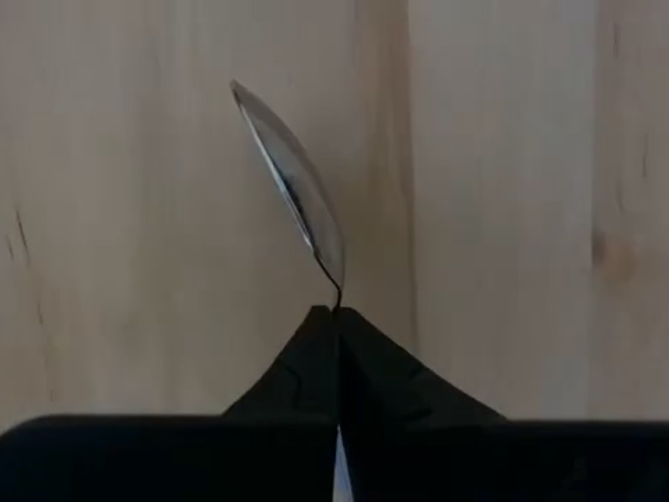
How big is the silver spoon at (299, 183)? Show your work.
Physical span ≈ 5.1 cm
Endpoints: (255, 94), (345, 275)
Apparent span = sqrt((345 - 255)^2 + (275 - 94)^2) = 202 px
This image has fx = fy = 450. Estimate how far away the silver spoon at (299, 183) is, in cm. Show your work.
Depth = focal length * physical span / apparent span = 450 * 5.1 / 202 = 11.4 cm
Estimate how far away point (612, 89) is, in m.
0.112
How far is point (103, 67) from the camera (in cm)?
11.6
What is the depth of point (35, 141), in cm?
11.8
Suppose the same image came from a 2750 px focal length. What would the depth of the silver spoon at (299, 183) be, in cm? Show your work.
Depth = focal length * physical span / apparent span = 2750 * 5.1 / 202 = 69.4 cm
